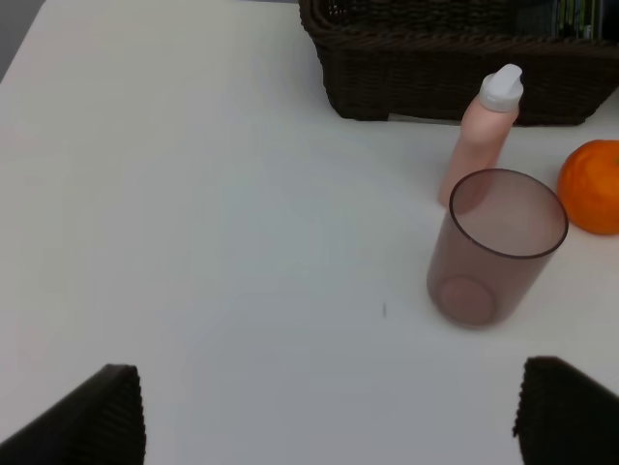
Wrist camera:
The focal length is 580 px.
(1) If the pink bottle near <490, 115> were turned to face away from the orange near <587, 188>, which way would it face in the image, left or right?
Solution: left
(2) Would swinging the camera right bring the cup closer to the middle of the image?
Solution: yes
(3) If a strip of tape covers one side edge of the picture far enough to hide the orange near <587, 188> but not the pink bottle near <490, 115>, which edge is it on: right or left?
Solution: right
